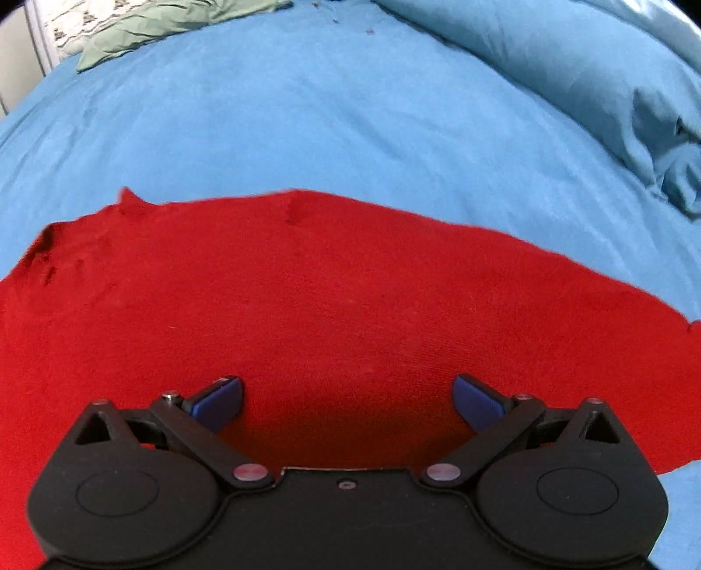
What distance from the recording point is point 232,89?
28.9 cm

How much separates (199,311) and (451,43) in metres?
0.538

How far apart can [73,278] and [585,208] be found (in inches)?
14.97

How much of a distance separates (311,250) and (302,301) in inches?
1.21

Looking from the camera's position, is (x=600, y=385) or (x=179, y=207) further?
(x=179, y=207)

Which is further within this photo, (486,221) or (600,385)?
(486,221)

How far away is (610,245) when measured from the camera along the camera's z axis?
0.185 meters

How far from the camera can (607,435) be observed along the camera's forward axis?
66 millimetres

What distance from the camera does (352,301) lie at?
15.5 centimetres

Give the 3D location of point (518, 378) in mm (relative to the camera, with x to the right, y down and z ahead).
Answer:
(79, 35, 135)

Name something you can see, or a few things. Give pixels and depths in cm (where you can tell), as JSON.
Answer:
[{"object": "heaped blue duvet", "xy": [569, 70], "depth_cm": 20.7}, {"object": "blue bedsheet", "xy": [306, 122], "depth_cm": 24.4}, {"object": "green pillow", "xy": [166, 22]}, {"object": "red garment", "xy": [350, 307], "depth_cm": 15.4}]

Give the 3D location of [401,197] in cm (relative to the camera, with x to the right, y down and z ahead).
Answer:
(3.3, -6.8, 19.9)

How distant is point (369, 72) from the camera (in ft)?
1.018

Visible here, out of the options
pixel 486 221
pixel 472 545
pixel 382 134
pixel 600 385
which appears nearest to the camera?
pixel 472 545

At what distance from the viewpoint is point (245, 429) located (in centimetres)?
12.3

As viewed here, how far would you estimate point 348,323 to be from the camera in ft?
0.489

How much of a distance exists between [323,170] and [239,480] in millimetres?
200

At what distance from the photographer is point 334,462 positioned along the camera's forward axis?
0.398 ft
